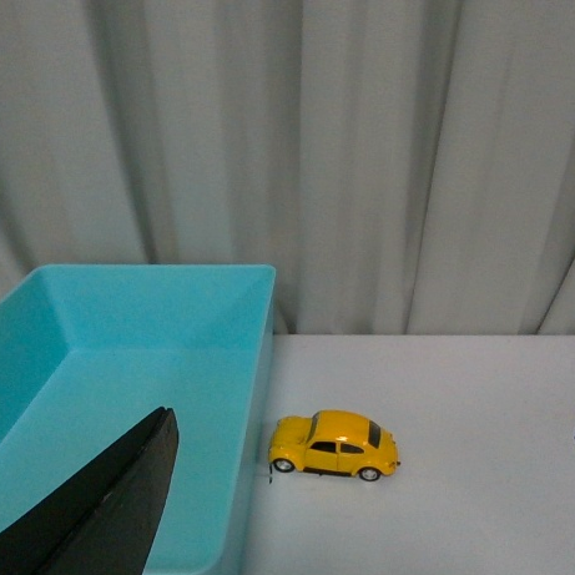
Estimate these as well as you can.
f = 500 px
distance gripper fingertips→the beetle near (336,445), in inches? Approximately 11.8 inches
